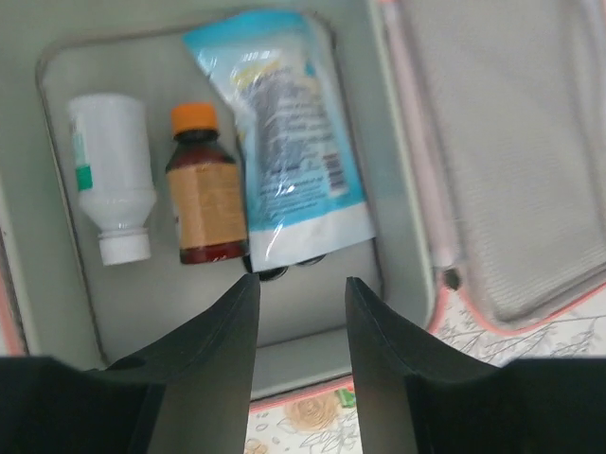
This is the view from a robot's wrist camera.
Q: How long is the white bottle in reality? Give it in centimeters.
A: 10.0
